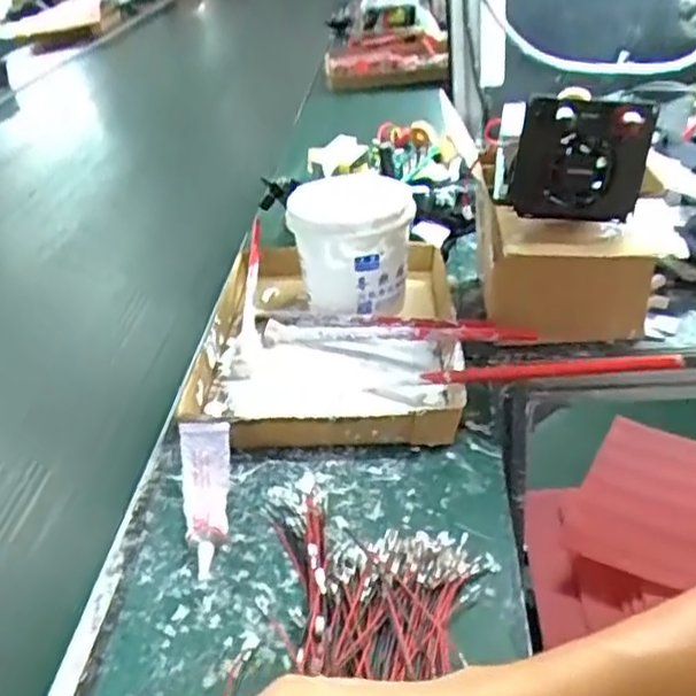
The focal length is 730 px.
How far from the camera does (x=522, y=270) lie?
0.584m

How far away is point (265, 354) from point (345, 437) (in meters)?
0.157

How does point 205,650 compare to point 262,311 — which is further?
point 262,311

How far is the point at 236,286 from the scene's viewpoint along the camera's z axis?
799 millimetres

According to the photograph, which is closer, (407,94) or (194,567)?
(194,567)

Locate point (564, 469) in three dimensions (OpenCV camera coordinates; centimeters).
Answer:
(44.6, 24.9, 149.2)

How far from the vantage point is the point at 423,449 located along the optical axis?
581 millimetres

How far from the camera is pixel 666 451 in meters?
1.138

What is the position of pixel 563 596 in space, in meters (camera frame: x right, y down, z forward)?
(0.297, 0.343, 0.999)

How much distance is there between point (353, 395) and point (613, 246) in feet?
0.836

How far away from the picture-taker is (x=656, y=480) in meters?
1.082

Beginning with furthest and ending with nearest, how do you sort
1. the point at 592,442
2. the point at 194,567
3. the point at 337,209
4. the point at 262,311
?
the point at 592,442 > the point at 262,311 > the point at 337,209 > the point at 194,567

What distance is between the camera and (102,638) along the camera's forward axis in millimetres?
466

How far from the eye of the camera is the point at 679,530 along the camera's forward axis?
102.2 cm

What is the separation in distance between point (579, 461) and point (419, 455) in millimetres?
993

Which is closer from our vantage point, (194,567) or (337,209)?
(194,567)

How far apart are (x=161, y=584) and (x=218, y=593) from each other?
0.140 ft

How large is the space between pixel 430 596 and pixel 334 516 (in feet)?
0.325

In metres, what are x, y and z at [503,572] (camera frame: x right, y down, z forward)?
(0.102, 0.148, 0.477)

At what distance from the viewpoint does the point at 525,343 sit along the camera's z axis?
68.0 cm

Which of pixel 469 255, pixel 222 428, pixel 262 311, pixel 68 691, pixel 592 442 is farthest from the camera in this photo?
pixel 592 442

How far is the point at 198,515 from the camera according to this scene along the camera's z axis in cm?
53.3

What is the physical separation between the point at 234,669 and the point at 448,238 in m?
0.608
